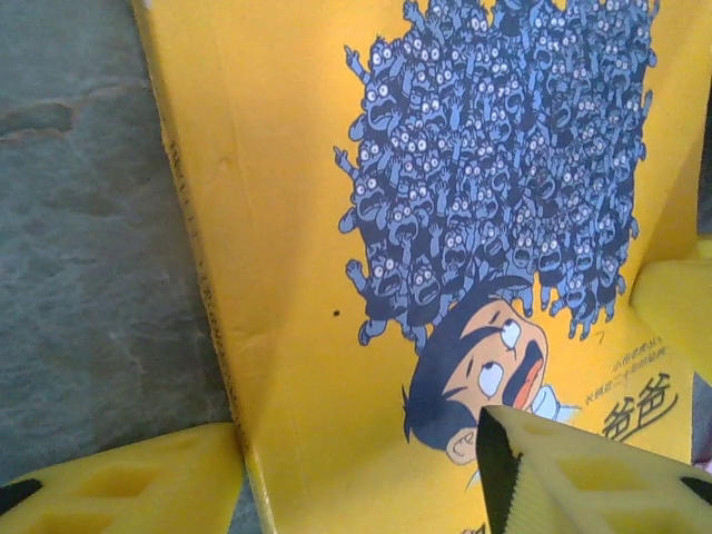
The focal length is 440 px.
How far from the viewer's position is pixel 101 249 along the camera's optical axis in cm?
7.5

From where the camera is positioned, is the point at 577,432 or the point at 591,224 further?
the point at 591,224

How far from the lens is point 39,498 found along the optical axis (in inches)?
2.39

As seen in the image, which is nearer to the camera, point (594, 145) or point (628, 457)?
point (628, 457)

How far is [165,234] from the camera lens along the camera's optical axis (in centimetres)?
7.9

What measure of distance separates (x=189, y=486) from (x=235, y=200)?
0.150 feet

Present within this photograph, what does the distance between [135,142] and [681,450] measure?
20.0 centimetres

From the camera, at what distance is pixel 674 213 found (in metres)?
0.130

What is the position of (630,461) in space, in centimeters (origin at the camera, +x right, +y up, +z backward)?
(4.3, -3.0, -6.6)

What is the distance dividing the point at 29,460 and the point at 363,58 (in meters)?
0.092

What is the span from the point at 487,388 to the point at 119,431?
81 millimetres

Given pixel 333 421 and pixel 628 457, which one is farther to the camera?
pixel 333 421

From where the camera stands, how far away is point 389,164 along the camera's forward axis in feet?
0.273

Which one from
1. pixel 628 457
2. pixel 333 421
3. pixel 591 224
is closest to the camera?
pixel 628 457

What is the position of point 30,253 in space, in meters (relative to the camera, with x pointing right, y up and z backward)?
(-0.052, 0.002, -0.070)

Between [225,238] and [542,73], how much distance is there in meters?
0.077

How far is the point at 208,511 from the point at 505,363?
74 mm

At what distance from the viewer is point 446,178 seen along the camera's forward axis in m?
0.090

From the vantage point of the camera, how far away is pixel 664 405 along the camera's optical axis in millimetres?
148

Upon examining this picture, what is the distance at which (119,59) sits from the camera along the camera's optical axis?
7.0cm

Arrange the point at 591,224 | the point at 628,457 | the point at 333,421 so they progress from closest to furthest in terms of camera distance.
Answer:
1. the point at 628,457
2. the point at 333,421
3. the point at 591,224

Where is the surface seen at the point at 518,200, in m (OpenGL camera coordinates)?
(0.039, 0.015, -0.100)

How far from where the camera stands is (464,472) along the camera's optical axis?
4.22 inches
